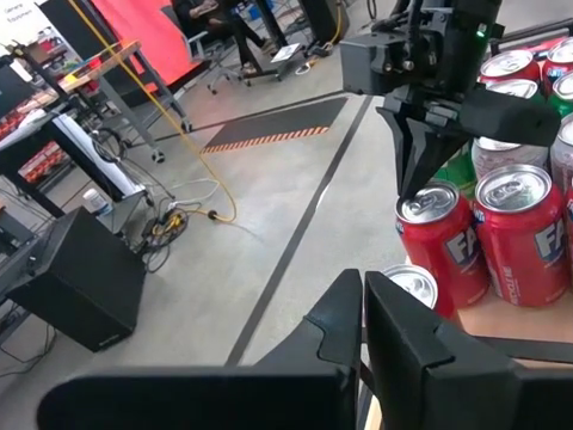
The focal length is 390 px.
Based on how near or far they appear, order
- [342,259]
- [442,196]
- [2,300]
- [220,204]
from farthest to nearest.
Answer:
[220,204], [2,300], [342,259], [442,196]

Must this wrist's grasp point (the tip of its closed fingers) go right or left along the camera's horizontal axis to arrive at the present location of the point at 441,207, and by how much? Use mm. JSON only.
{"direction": "right", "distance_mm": 103}

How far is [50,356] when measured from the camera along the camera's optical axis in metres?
2.375

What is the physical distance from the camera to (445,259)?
1.042 ft

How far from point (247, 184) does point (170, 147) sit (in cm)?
174.3

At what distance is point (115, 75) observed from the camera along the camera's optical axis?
4.212 m

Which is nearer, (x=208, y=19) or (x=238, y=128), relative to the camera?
(x=238, y=128)

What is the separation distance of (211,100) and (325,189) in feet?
9.529

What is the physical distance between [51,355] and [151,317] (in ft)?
2.285

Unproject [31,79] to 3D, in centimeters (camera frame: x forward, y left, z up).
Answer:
(298.3, 183.0, 97.9)

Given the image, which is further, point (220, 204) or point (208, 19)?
point (208, 19)

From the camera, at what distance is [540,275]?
291mm

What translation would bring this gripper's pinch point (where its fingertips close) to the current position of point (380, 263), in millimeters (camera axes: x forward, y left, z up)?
(1518, -382, -188)

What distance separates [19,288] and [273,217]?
4.139ft

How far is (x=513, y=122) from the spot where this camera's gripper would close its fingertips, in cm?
17.1

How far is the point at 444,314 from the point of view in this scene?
0.810ft

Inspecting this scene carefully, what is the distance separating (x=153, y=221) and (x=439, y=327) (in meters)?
3.149

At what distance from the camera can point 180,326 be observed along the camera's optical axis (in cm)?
200.8

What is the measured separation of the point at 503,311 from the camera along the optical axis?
33.3 centimetres

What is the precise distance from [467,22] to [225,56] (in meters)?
5.532

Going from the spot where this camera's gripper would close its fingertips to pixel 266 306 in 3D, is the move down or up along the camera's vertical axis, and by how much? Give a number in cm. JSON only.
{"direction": "down", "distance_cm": 40.2}

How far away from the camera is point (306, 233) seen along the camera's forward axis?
204.6 cm

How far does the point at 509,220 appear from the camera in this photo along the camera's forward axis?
268 mm

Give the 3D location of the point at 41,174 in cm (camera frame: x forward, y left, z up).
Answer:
(512.8, 303.9, 49.7)

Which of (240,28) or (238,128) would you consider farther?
(240,28)

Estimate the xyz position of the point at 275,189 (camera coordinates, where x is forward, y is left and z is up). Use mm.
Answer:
(2535, 67, 166)

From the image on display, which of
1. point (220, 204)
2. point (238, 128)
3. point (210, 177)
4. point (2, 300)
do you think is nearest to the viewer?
point (2, 300)
